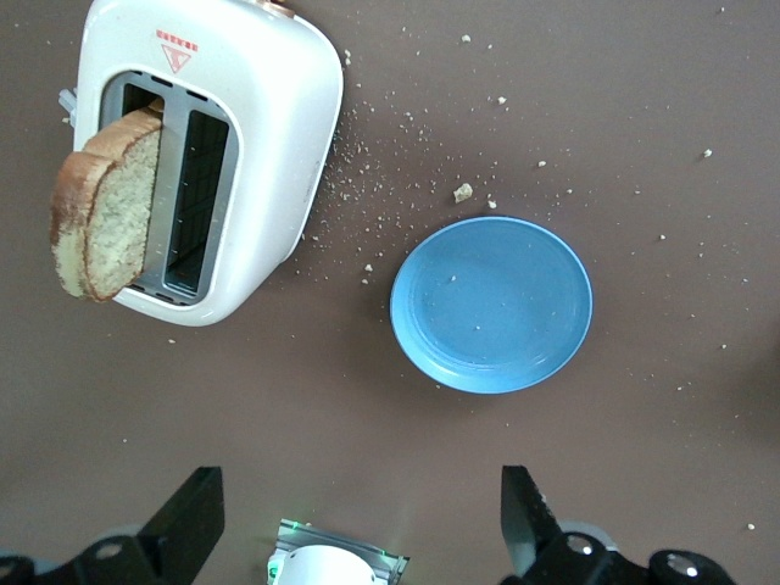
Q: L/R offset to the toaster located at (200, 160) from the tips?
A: 12.5 centimetres left
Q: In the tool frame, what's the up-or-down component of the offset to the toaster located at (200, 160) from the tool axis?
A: 14.3 centimetres up
